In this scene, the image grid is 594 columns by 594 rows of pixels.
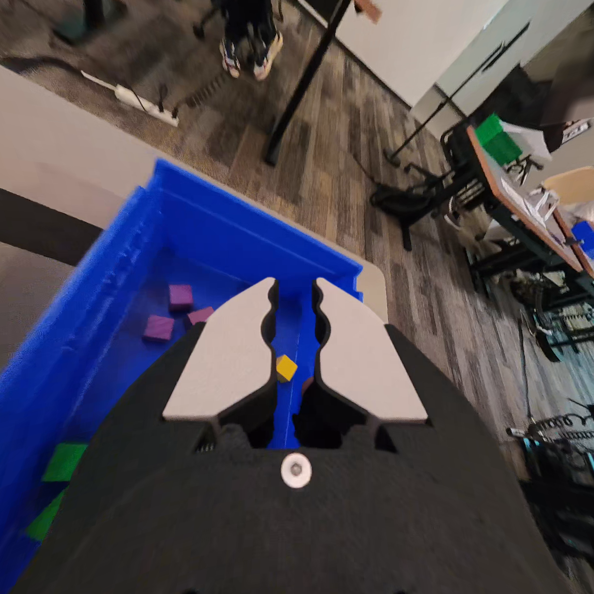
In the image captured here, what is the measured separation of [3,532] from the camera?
5.77 inches

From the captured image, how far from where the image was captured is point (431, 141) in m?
3.761

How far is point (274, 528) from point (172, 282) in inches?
10.23

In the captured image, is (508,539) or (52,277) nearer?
(508,539)

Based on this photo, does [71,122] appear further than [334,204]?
No

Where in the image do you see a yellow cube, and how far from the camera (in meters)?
[285,368], 0.270 meters

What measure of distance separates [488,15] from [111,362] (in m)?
4.798

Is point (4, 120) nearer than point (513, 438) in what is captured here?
Yes

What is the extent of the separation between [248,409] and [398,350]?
2.00 inches

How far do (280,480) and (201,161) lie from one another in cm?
154.0

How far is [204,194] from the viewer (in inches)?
8.43

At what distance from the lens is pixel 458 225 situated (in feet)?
9.681

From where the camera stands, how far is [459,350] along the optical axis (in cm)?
189.0

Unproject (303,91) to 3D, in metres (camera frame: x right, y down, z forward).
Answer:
(0.036, -1.172, 1.422)

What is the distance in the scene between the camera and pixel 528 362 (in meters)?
2.468

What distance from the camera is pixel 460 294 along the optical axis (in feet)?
7.476

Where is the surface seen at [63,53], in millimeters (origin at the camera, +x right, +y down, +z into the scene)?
(-1052, -1099, 1123)

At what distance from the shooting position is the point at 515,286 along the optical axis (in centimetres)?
304.4

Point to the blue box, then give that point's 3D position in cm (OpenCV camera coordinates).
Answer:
[225, 225], at (-6.9, -6.9, 23.9)
